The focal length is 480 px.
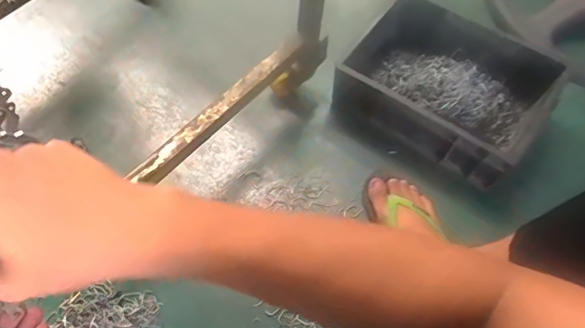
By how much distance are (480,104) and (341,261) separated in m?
0.675

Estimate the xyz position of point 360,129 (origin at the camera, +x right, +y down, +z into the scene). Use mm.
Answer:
(131, -67, 933)

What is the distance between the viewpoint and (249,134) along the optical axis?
0.913 metres

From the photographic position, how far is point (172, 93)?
3.087 ft

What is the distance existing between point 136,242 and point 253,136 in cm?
65.3

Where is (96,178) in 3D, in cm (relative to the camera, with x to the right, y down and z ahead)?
(-11.6, 0.9, 27.5)

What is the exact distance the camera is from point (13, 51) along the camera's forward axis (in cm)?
100.8

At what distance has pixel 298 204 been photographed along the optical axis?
0.842 m

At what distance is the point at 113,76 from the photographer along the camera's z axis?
962mm

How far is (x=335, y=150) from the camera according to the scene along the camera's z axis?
92.1cm

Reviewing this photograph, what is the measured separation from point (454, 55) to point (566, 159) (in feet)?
0.932

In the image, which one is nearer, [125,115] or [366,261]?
[366,261]

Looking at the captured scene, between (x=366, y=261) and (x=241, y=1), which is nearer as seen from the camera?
(x=366, y=261)

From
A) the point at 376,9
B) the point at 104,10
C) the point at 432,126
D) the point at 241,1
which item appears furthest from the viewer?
the point at 241,1

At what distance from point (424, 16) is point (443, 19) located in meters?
0.040

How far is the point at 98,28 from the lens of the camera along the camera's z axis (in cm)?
101.6

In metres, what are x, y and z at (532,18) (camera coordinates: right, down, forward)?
(0.526, -0.322, 1.088)

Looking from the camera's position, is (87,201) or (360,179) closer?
(87,201)

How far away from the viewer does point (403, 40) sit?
103.1cm

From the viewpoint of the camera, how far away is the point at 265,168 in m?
0.877

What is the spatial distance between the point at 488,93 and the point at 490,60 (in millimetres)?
78

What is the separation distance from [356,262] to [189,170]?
614 mm

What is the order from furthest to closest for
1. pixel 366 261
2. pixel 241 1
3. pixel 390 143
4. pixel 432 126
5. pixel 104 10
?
pixel 241 1 → pixel 104 10 → pixel 390 143 → pixel 432 126 → pixel 366 261
